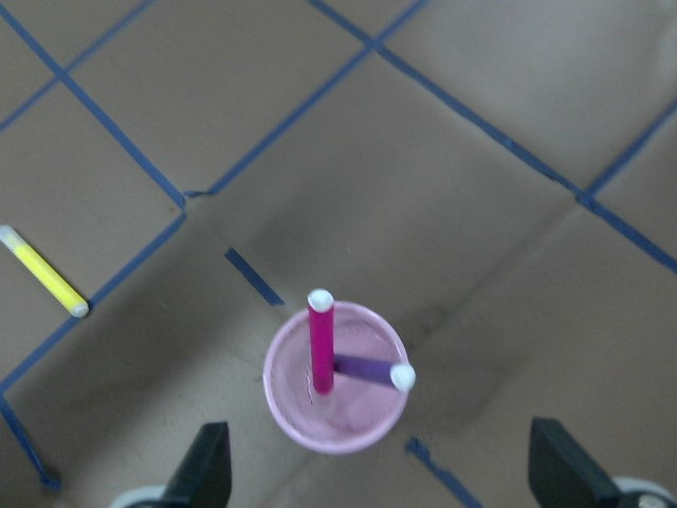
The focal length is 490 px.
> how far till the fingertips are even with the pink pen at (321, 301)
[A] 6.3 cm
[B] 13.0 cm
[B]
